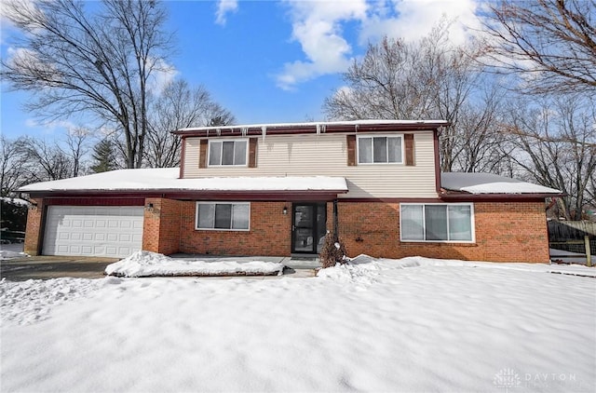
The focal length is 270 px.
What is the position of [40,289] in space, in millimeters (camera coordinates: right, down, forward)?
(-5349, 1925, 5590)

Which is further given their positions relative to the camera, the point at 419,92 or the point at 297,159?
the point at 419,92

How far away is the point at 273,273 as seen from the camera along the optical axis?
764 cm

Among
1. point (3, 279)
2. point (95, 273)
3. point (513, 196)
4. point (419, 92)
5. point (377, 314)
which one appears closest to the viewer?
point (377, 314)

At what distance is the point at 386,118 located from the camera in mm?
21109

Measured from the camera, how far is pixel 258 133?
11680 millimetres

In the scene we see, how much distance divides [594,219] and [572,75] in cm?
3099

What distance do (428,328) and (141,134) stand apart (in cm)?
2418

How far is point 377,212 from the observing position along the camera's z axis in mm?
10469

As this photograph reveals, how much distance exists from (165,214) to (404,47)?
20.0 metres

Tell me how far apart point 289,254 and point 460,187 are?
730cm

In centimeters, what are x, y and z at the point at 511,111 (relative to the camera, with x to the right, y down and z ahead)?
(1658, -661, 2088)

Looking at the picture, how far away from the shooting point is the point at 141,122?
21828 mm

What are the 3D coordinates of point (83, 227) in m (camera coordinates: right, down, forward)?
(-8.77, 1.28, 11.00)

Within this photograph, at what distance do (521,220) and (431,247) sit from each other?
11.1ft

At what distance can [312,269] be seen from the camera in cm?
843

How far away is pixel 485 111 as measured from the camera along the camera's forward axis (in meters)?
20.6

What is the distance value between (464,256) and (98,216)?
14.4m

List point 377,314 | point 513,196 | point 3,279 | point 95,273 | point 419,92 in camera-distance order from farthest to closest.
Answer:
point 419,92 → point 513,196 → point 95,273 → point 3,279 → point 377,314

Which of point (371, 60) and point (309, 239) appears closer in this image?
point (309, 239)

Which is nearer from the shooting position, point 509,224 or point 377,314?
point 377,314

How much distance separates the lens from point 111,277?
23.0 feet

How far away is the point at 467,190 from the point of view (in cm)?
1014
